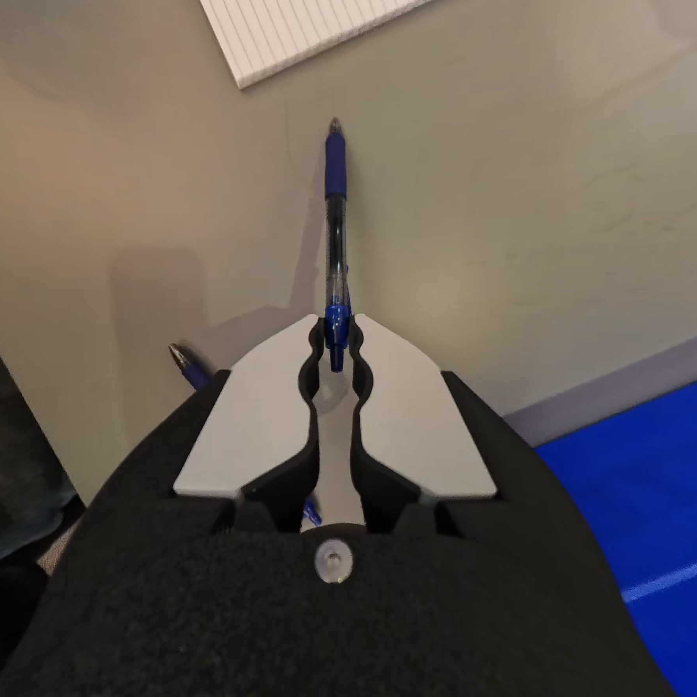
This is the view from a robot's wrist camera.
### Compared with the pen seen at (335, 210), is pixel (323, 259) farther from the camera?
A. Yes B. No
A

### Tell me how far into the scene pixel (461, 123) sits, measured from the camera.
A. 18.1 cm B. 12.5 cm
A

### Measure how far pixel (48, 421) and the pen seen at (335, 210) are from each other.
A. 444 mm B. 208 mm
B

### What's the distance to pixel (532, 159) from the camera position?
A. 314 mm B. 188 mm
B

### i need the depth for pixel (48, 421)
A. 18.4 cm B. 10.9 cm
A

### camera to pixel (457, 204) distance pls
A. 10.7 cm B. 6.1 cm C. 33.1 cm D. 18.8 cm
D

